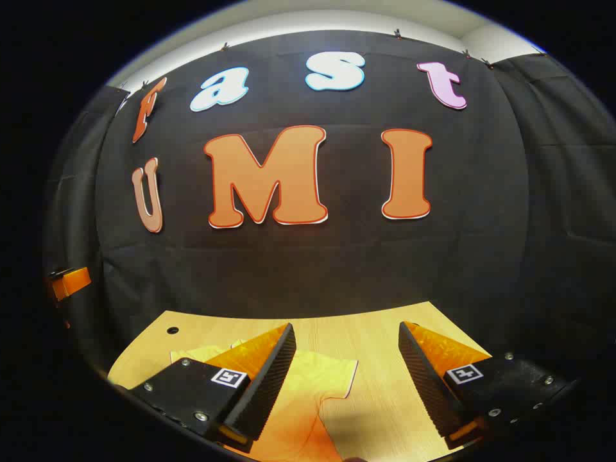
- more remote of the point at (x=313, y=162) and the point at (x=310, y=381): The point at (x=313, y=162)
- viewer distance to the point at (x=516, y=253): 42.8 cm
- distant one of the point at (x=409, y=377), the point at (x=323, y=122): The point at (x=323, y=122)
- the point at (x=314, y=128) camera range: 49.1 cm
